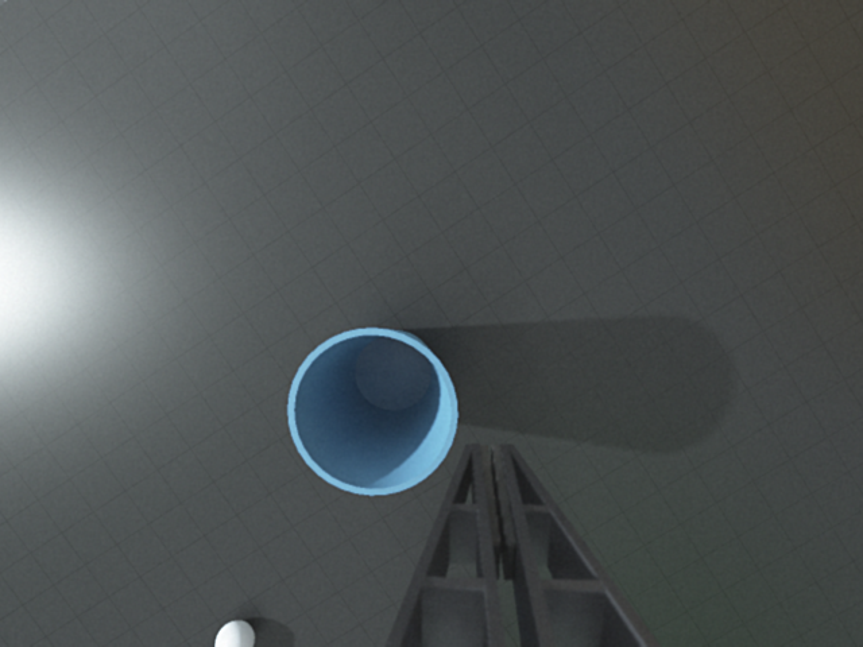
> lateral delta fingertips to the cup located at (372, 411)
5.5 cm to the left
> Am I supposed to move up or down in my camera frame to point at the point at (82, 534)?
down
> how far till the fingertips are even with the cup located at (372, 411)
roughly 20.1 cm
